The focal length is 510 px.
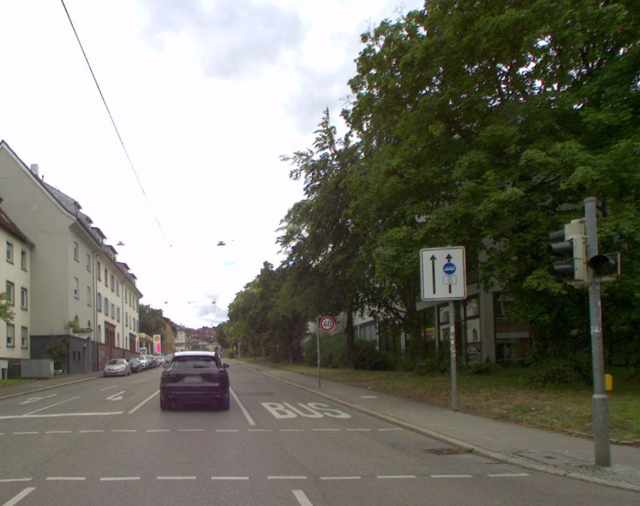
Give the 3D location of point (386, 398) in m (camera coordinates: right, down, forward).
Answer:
(1.99, 4.50, 16.28)

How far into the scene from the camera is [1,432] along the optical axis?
30.0ft

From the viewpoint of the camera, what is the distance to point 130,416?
1173 centimetres

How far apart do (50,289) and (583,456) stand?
3701 centimetres

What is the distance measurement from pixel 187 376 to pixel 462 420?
655 cm

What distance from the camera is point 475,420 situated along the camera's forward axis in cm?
1126

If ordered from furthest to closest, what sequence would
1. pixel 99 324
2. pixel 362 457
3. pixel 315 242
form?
pixel 99 324 > pixel 315 242 > pixel 362 457

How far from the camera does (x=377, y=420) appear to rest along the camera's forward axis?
473 inches

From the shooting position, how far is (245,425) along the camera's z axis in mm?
10556

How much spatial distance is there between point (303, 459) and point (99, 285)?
148ft

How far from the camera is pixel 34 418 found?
37.8 ft

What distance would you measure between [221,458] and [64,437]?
372 cm

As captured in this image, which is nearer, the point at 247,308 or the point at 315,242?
the point at 315,242

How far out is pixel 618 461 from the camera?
7287mm

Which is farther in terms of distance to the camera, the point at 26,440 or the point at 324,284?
the point at 324,284

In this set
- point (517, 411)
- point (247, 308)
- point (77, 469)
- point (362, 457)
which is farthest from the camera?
point (247, 308)

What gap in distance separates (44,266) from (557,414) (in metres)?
36.0

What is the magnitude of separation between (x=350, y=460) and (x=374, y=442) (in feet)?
5.95

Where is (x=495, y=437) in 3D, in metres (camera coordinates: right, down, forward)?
(2.88, 3.12, 9.06)

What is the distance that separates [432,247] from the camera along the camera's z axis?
15270mm

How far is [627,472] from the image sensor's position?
263 inches

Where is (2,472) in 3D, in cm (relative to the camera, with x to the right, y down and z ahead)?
(-426, 284, 572)

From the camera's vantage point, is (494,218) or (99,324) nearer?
(494,218)
